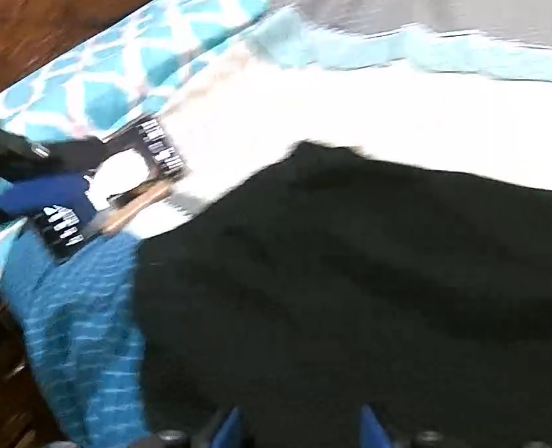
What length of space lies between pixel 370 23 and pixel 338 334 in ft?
1.75

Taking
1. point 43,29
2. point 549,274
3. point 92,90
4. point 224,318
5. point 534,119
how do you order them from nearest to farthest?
point 549,274 → point 224,318 → point 534,119 → point 92,90 → point 43,29

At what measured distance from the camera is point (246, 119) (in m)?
0.54

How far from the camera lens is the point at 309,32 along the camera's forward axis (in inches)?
26.68

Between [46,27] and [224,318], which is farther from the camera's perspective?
[46,27]

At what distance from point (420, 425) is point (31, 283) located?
0.40 m

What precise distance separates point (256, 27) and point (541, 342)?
648 mm

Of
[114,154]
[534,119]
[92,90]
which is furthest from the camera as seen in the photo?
[92,90]

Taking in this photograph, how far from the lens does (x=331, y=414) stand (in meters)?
0.18

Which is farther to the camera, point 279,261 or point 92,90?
point 92,90

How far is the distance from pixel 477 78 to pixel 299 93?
20.3 centimetres

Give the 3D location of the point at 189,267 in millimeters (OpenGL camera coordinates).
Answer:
(-51, -24, -285)

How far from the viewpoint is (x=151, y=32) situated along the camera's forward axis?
0.70m

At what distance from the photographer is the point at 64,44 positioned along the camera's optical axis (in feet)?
2.65

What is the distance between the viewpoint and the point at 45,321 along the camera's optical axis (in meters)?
0.36

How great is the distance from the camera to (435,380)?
7.16 inches

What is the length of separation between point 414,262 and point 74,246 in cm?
35.7

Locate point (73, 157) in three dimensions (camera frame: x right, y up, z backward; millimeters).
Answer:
(-109, 38, -250)

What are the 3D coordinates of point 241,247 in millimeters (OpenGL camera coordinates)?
(-20, -13, -277)

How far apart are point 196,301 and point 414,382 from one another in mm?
127

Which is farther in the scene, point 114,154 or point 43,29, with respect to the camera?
point 43,29

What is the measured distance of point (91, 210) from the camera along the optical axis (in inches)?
18.63

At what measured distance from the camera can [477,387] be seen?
0.17 metres
